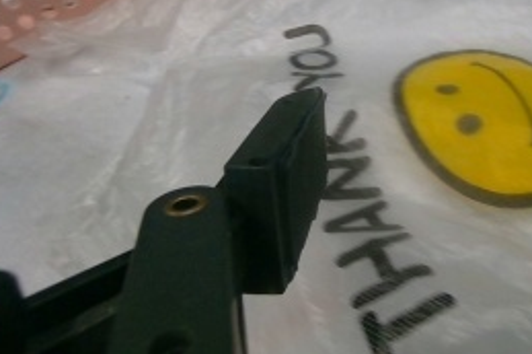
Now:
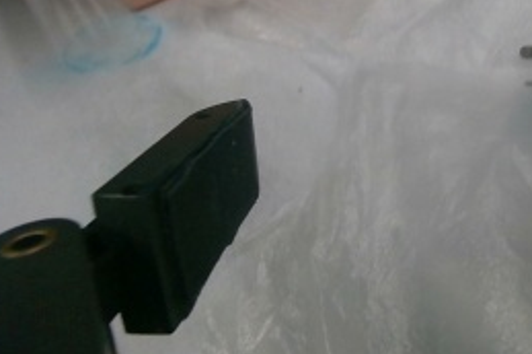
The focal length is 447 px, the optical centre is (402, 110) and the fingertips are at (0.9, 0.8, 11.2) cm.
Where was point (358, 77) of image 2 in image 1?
[166, 75]
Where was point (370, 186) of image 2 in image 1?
[168, 131]
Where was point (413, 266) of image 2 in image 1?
[196, 164]
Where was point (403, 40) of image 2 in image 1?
[200, 45]
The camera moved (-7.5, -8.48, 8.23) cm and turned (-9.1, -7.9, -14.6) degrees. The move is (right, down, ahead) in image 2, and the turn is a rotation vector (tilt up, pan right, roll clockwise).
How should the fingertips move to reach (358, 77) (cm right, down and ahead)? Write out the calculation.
In image 1: (166, 75)
Lens distortion: small
Without the rotation = (166, 75) rotated by (9.1, 7.9, 14.6) degrees = (257, -43)
Parallax in y = -43 - 77 = -120 px
Pixels from centre = -43 - 110 = -153 px
Depth = (focal length × move down - pixels from centre × move ahead) / parallax = (447 × (-8.48) - (-153) × 8.23) / (-120) = (-3790.56 - (-1259.19)) / (-120) = -2531.37 / (-120) = 21.1 cm
Right of the camera = (x - centre x) × depth / focal length = (358 - 402) × 21.1 / 447 = -2.1 cm
Down from the camera = (y - centre y) × depth / focal length = (77 - 110) × 21.1 / 447 = -1.6 cm
From the fingertips = (right, down, depth) - fingertips = (-2.1, -1.6, 21.1) - (0.9, 0.8, 11.2) = (-3.0, -2.4, 9.9) cm
Between the fingers? no
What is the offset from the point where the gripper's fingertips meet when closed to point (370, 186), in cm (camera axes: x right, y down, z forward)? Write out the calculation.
In image 1: (168, 131)
Lens distortion: small
Without the rotation = (168, 131) rotated by (9.1, 7.9, 14.6) degrees = (249, 12)
Parallax in y = 12 - 186 = -174 px
Pixels from centre = 12 - 110 = -98 px
Depth = (focal length × move down - pixels from centre × move ahead) / parallax = (447 × (-8.48) - (-98) × 8.23) / (-174) = (-3790.56 - (-806.54)) / (-174) = -2984.02 / (-174) = 17.1 cm
Right of the camera = (x - centre x) × depth / focal length = (370 - 402) × 17.1 / 447 = -1.2 cm
Down from the camera = (y - centre y) × depth / focal length = (186 - 110) × 17.1 / 447 = 2.9 cm
From the fingertips = (right, down, depth) - fingertips = (-1.2, 2.9, 17.1) - (0.9, 0.8, 11.2) = (-2.1, 2.1, 5.9) cm
Between the fingers? no
